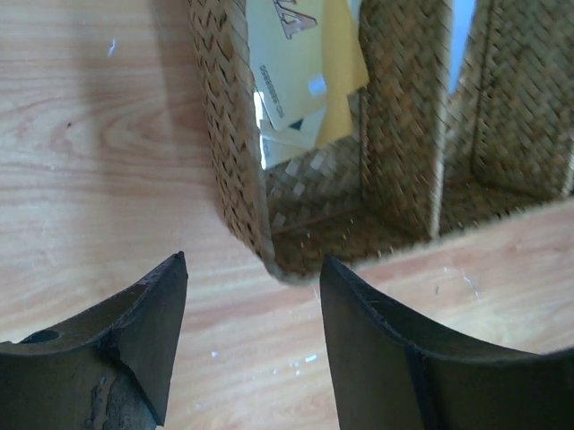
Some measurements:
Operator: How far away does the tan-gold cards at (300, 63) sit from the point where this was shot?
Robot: 17.6 centimeters
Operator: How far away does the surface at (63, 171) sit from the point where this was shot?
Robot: 16.5 centimeters
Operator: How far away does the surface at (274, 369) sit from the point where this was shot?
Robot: 25.5 centimeters
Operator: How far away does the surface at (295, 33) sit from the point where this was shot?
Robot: 17.1 centimeters
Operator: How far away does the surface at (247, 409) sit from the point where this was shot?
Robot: 25.8 centimeters
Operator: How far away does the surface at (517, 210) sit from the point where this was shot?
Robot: 20.2 centimeters
